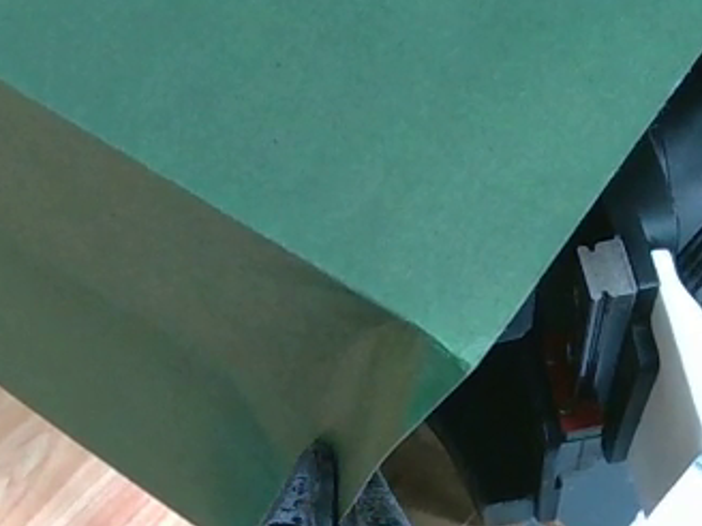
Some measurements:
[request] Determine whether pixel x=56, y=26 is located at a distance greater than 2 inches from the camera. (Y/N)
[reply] Y
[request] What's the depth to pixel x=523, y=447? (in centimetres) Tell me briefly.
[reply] The distance between the lens and pixel x=523, y=447 is 18.7 centimetres.
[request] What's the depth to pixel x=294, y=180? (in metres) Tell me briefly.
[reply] The estimated depth of pixel x=294, y=180 from the camera is 0.118 metres.
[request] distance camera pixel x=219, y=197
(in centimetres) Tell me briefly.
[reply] The distance between the lens and pixel x=219, y=197 is 11.7 centimetres.
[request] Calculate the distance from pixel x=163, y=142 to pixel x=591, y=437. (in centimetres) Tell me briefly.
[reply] Taking depth into account, pixel x=163, y=142 and pixel x=591, y=437 are 9.5 centimetres apart.
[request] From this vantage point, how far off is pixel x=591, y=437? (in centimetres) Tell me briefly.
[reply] From where the picture was taken, pixel x=591, y=437 is about 16.7 centimetres away.
